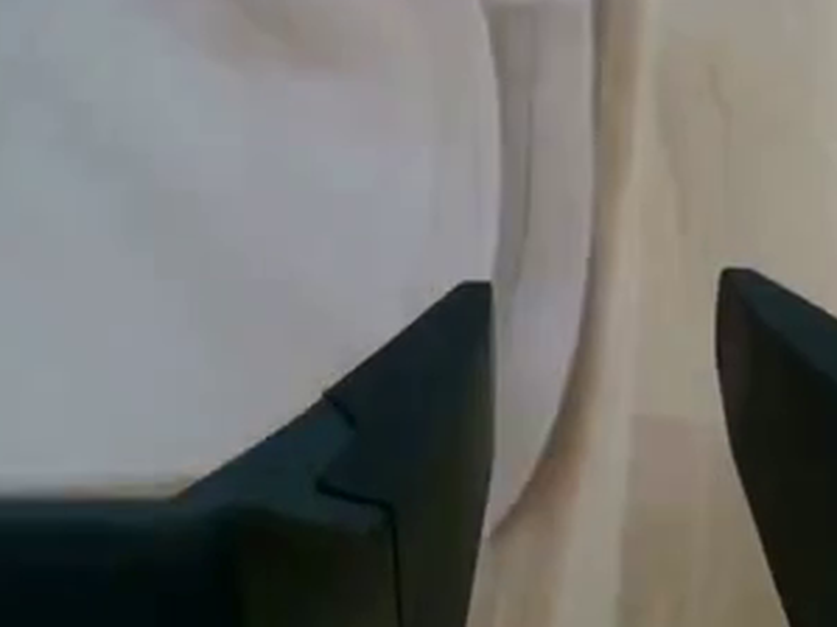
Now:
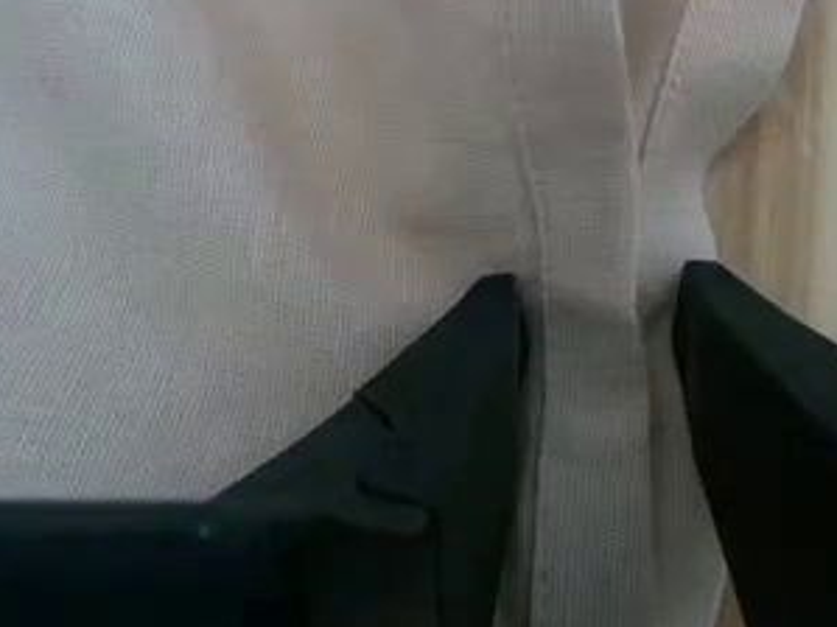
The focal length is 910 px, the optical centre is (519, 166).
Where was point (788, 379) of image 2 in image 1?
on the gripper
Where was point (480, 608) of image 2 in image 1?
on the gripper
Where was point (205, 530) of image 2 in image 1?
on the gripper
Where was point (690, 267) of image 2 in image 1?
on the gripper
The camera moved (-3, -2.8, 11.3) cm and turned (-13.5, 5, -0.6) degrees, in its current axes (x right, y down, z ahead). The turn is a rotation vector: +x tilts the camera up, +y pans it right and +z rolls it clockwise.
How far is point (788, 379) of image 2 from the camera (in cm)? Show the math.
Match in image 1: it moves with the camera, so can't triangulate
Depth by eye ≈ 7.6 cm
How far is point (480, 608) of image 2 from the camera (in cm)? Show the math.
Match in image 1: it moves with the camera, so can't triangulate
Depth by eye ≈ 7.4 cm
